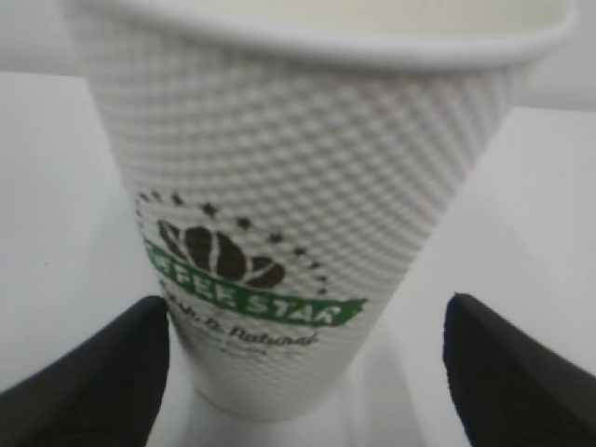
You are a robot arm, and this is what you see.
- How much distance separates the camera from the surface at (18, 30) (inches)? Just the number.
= 11.1
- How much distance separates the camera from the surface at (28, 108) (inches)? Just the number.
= 9.4
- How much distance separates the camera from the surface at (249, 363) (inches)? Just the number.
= 4.2
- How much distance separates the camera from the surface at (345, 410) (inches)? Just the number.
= 5.4
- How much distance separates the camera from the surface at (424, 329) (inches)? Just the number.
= 6.3
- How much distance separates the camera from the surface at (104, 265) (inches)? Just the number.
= 6.6
